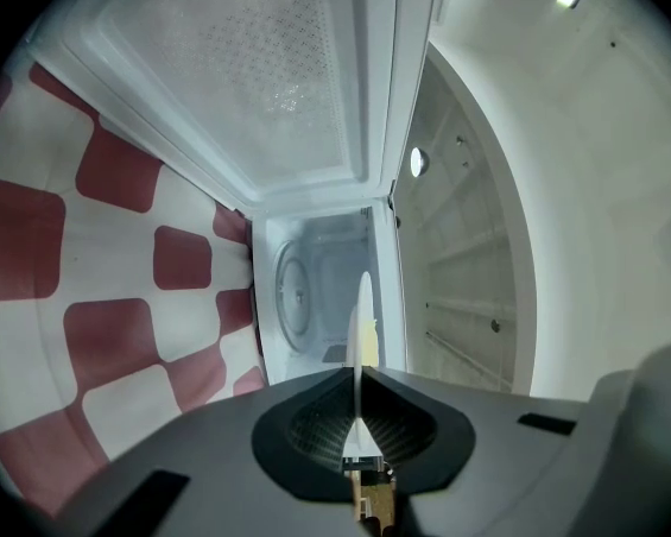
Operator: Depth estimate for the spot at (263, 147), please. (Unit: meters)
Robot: 0.163 meters
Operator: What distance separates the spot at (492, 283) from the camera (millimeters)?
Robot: 2313 millimeters
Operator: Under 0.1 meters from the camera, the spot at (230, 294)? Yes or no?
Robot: no
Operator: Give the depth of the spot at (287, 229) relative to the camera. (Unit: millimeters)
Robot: 364 millimeters
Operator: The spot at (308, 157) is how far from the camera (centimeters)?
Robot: 18.4 centimeters
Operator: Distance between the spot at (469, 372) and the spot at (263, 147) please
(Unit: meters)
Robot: 4.391 meters
